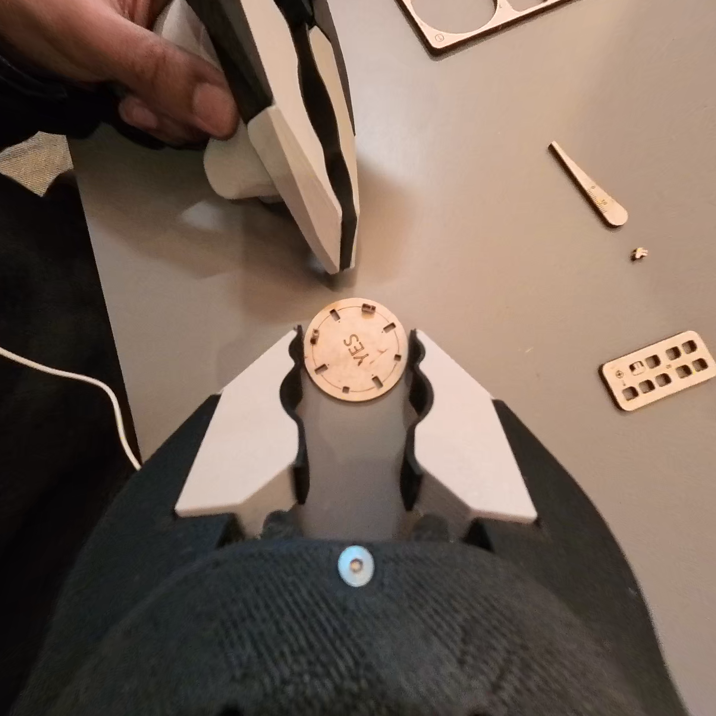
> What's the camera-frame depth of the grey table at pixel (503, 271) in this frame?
161 mm
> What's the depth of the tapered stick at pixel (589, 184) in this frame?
165 mm
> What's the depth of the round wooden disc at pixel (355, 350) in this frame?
152 mm
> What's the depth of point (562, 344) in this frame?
155 mm
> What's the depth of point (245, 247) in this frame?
163 mm
